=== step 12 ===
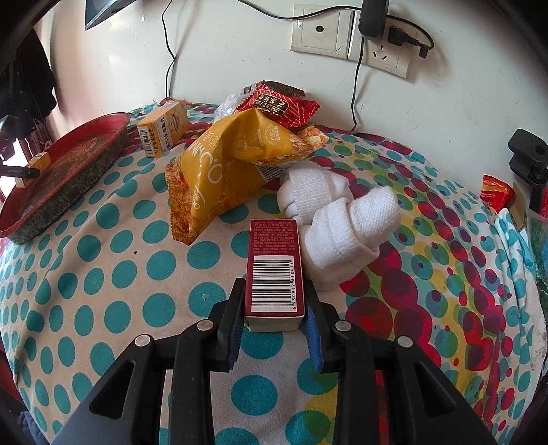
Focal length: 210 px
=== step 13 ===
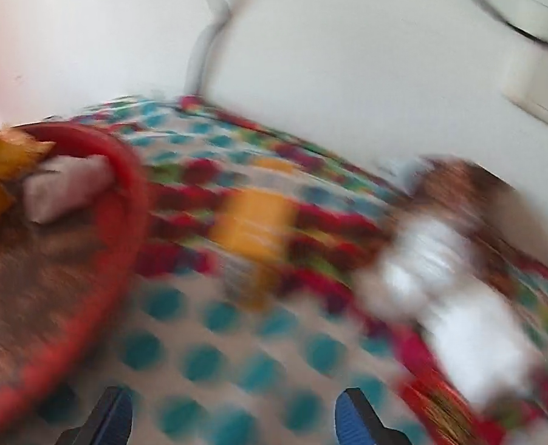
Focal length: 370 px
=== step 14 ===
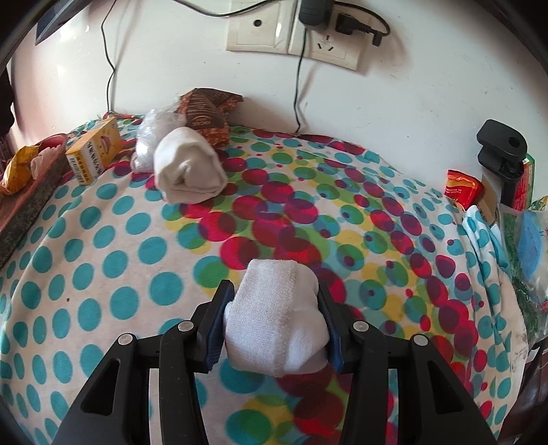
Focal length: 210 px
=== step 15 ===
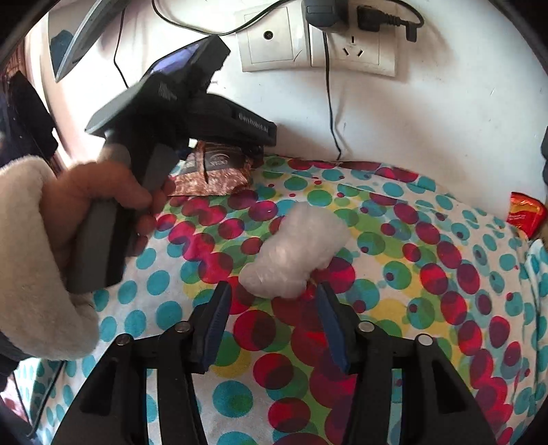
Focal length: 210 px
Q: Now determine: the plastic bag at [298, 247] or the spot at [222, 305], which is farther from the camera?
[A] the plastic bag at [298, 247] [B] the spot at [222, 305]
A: [A] the plastic bag at [298, 247]
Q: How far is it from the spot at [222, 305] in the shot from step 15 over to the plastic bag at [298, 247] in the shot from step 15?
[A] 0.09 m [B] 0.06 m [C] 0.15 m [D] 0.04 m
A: [B] 0.06 m
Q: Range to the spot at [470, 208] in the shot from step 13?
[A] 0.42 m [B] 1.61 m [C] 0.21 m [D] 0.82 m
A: [C] 0.21 m
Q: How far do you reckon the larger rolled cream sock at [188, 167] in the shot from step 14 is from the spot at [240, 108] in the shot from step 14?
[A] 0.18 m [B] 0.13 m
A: [A] 0.18 m
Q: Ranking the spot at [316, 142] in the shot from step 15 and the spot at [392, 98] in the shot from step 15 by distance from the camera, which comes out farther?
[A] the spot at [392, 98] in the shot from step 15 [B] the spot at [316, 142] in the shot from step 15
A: [B] the spot at [316, 142] in the shot from step 15
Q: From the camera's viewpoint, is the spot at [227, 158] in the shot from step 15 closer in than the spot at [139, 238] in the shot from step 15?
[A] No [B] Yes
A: [A] No
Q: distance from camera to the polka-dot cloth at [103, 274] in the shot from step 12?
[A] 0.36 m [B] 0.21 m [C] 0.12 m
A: [C] 0.12 m
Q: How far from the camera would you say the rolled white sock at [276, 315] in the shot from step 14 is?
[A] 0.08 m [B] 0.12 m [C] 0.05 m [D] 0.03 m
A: [A] 0.08 m
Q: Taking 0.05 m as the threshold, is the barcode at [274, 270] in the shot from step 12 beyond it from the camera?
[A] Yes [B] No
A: [A] Yes
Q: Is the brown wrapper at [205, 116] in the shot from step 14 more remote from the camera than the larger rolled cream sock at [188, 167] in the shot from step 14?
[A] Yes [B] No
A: [A] Yes
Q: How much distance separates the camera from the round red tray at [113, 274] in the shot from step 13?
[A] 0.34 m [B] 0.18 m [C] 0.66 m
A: [B] 0.18 m
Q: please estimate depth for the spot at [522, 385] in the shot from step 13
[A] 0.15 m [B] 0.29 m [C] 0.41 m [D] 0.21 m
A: [A] 0.15 m
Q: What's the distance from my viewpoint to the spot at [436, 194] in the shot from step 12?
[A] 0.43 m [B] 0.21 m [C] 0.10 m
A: [B] 0.21 m
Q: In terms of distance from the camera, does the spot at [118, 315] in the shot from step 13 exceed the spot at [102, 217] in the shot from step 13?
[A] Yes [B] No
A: [B] No
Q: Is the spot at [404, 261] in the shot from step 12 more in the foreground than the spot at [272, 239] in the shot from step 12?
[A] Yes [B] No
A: [B] No
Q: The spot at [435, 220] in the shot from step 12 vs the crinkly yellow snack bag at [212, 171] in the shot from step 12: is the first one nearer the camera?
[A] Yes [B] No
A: [B] No
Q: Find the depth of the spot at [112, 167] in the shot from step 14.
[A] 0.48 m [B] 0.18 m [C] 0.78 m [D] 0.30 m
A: [B] 0.18 m
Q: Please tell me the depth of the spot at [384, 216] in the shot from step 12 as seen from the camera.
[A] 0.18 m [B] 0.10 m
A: [B] 0.10 m
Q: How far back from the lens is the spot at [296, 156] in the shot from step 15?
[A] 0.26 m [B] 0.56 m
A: [A] 0.26 m
